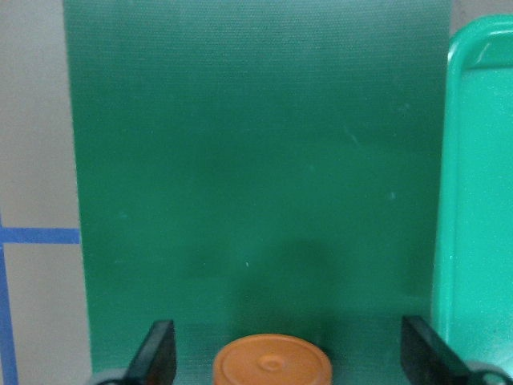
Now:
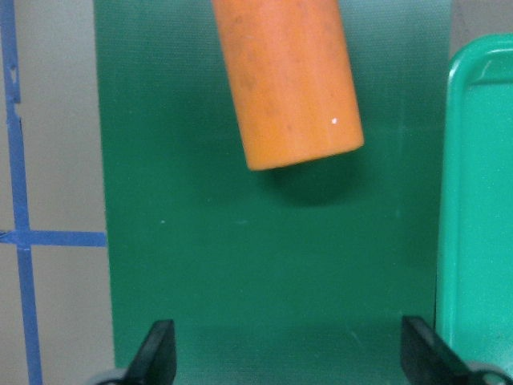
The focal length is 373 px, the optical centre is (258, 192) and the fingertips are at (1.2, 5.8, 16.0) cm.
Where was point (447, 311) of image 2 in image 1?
[443, 304]
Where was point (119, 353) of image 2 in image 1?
[98, 354]
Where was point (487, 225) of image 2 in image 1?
[486, 216]
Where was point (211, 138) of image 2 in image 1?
[192, 132]
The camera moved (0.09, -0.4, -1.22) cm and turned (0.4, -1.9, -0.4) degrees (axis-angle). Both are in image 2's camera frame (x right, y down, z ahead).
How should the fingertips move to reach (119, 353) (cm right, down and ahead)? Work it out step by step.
Same point in image 1: (98, 354)
Lens distortion: small
Without the rotation = (98, 354) rotated by (-0.4, 1.9, 0.4) degrees = (111, 354)
Parallax in x = 111 - 119 = -8 px, too small to triangulate
Estimated depth ≈ 18.1 cm
Right of the camera = (x - centre x) × depth / focal length = (119 - 258) × 18.1 / 373 = -6.7 cm
Down from the camera = (y - centre y) × depth / focal length = (353 - 192) × 18.1 / 373 = 7.8 cm
From the fingertips = (right, down, depth) - fingertips = (-6.7, 7.8, 18.1) - (1.2, 5.8, 16.0) = (-7.9, 2.0, 2.1) cm
Would closing now pinch that exact spot? no
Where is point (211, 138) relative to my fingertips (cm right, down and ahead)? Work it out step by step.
Same point in image 1: (192, 132)
Lens distortion: small
Without the rotation = (192, 132) rotated by (-0.4, 1.9, 0.4) degrees = (205, 135)
Parallax in x = 205 - 211 = -6 px, too small to triangulate
Estimated depth ≈ 16.9 cm
Right of the camera = (x - centre x) × depth / focal length = (211 - 258) × 16.9 / 373 = -2.1 cm
Down from the camera = (y - centre y) × depth / focal length = (138 - 192) × 16.9 / 373 = -2.4 cm
From the fingertips = (right, down, depth) - fingertips = (-2.1, -2.4, 16.9) - (1.2, 5.8, 16.0) = (-3.3, -8.2, 0.9) cm
Would closing now pinch that exact spot? no
